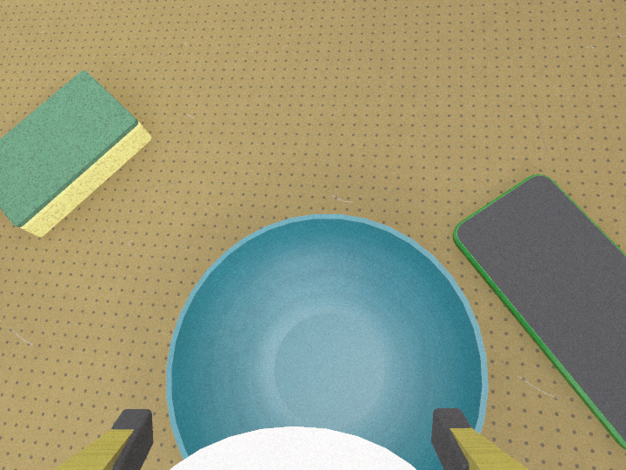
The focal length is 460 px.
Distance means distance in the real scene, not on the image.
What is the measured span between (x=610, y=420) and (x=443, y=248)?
0.13 m

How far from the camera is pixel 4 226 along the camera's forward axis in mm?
354

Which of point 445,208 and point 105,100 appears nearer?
point 445,208

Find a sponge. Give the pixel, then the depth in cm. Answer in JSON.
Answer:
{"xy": [64, 153], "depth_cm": 33.5}

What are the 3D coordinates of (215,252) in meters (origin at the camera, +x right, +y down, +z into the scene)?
(-0.069, 0.013, 0.322)

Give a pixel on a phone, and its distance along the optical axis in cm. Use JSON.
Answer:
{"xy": [557, 287], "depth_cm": 27.4}

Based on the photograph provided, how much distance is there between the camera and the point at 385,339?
281 millimetres

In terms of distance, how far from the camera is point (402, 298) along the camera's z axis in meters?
0.28

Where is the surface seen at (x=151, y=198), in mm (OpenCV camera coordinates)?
(-122, -27, 344)

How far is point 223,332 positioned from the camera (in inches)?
11.05

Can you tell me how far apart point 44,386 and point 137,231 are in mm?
120

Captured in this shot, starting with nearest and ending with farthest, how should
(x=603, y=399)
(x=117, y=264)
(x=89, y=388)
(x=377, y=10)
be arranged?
(x=603, y=399) → (x=89, y=388) → (x=117, y=264) → (x=377, y=10)

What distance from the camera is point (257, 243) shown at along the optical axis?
0.27 meters

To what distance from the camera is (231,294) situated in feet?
0.92

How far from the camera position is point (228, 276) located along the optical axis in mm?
276

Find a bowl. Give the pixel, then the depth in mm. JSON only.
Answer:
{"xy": [326, 339], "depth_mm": 287}

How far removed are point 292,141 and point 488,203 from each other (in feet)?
0.48

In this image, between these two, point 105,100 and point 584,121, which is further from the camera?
point 105,100

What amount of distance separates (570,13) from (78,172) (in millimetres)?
387

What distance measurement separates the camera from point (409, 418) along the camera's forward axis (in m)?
0.26
